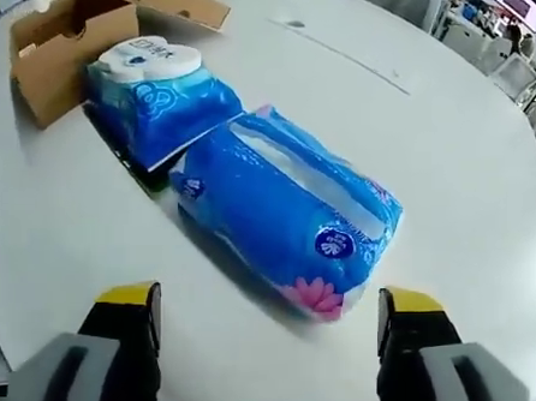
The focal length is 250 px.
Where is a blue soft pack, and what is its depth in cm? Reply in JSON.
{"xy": [310, 223], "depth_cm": 12.4}
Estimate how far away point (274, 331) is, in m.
0.138
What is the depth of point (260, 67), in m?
0.307
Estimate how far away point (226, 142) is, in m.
0.147
